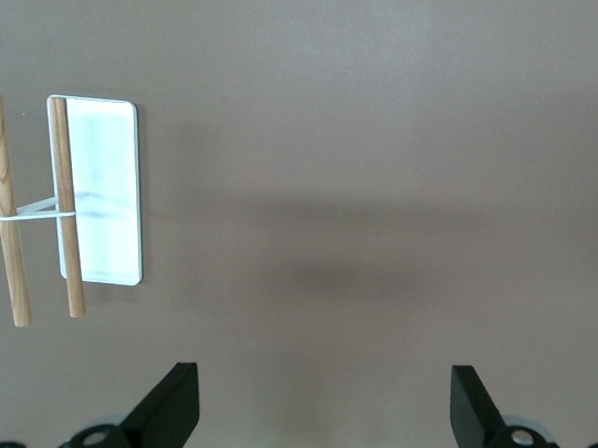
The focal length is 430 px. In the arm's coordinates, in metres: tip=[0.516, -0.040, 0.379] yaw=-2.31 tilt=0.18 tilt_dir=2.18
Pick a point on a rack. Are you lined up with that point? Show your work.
Rack: at (70, 207)
Spot straight below the gripper: (357, 181)
Gap right in the image ~ -0.296 m
Gap up in the image ~ -0.002 m
Image right, in the arm's axes = (cos(yaw), sin(yaw)) = (cos(-2.31), sin(-2.31)) = (-0.674, -0.739)
Image up, in the arm's axes = (-sin(yaw), cos(yaw)) = (0.739, -0.674)
Move = gap right * image right + gap up * image up = -0.296 * (-0.674, -0.739) + (-0.002) * (0.739, -0.674) = (0.198, 0.220) m
New position = tip + move = (0.516, -0.040) + (0.198, 0.220) = (0.714, 0.180) m
Length of the move = sqrt(0.198**2 + 0.220**2) = 0.296 m
Lined up (within 0.02 m)? 0.296 >= 0.02, so no
